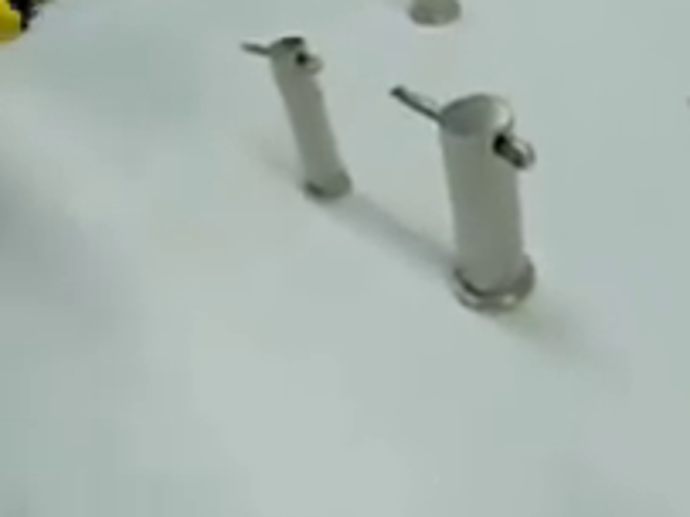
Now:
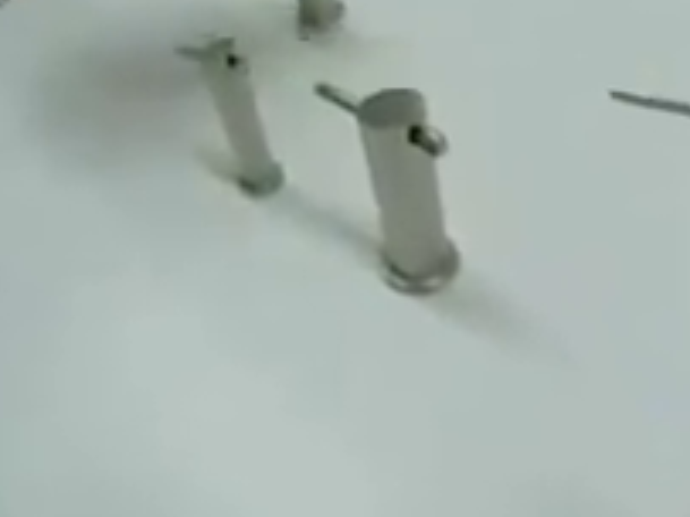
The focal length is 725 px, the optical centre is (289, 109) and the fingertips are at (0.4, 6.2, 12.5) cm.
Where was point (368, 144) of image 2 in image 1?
[448, 152]
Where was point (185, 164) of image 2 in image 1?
[250, 166]
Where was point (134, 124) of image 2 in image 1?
[200, 122]
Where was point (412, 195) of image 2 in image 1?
[492, 208]
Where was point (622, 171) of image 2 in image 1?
out of view
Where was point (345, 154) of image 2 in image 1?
[421, 162]
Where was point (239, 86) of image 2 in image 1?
[308, 86]
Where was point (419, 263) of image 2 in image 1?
[494, 279]
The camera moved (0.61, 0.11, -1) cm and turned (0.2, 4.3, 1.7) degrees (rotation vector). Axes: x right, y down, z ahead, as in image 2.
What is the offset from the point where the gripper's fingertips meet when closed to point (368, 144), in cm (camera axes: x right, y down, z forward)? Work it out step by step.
Same point in image 1: (448, 152)
Lens distortion: too large to triangulate
Depth by eye: about 20.1 cm
Right of the camera = (x - centre x) * depth / focal length = (368 - 289) * 20.1 / 725 = 2.2 cm
Down from the camera = (y - centre y) * depth / focal length = (144 - 109) * 20.1 / 725 = 1.0 cm
Offset = (right, down, depth) - fingertips = (2.2, 1.0, 20.1) - (0.4, 6.2, 12.5) = (1.8, -5.2, 7.6) cm
Would closing now pinch that exact spot? no
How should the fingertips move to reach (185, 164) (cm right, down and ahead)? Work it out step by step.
Same point in image 1: (250, 166)
Lens distortion: too large to triangulate
Depth by eye: about 31.2 cm
Right of the camera = (x - centre x) * depth / focal length = (185 - 289) * 31.2 / 725 = -4.5 cm
Down from the camera = (y - centre y) * depth / focal length = (164 - 109) * 31.2 / 725 = 2.4 cm
Offset = (right, down, depth) - fingertips = (-4.5, 2.4, 31.2) - (0.4, 6.2, 12.5) = (-4.9, -3.8, 18.7) cm
Would closing now pinch that exact spot? no
